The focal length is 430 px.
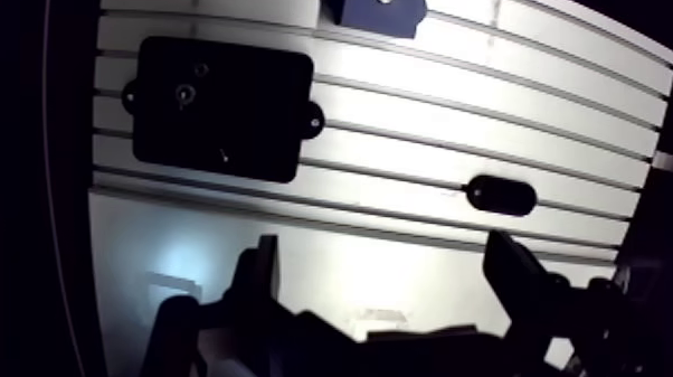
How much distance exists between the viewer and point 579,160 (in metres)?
0.53

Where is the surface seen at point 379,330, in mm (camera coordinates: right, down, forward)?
(63, 203, 590)

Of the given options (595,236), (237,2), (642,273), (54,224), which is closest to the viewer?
(237,2)

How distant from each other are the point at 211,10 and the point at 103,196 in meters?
0.27

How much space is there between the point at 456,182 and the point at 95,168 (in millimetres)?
466

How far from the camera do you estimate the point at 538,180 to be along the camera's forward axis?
21.10 inches

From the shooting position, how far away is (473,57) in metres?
0.47

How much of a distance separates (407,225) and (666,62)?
47.6cm

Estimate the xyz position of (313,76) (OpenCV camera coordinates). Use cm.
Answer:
(-2.5, -12.8, 47.9)

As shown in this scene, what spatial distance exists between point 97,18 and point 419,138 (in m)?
0.42

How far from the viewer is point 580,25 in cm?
46.9

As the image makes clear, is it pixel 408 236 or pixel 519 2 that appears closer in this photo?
pixel 519 2

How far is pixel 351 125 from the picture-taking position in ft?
1.65

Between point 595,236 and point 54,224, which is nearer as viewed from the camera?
point 54,224

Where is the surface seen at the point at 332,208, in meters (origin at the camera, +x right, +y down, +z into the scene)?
(-0.005, 0.025, 0.535)

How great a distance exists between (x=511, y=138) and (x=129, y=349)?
0.64 m

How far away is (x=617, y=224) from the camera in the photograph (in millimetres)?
569

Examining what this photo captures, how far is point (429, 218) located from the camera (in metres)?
0.55

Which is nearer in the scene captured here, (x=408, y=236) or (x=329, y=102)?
(x=329, y=102)

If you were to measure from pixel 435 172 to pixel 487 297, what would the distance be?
21.0 centimetres

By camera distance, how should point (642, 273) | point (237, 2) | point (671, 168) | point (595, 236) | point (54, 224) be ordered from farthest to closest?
1. point (642, 273)
2. point (671, 168)
3. point (595, 236)
4. point (54, 224)
5. point (237, 2)

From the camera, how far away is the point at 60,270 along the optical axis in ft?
1.62

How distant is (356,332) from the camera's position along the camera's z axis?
0.59 metres
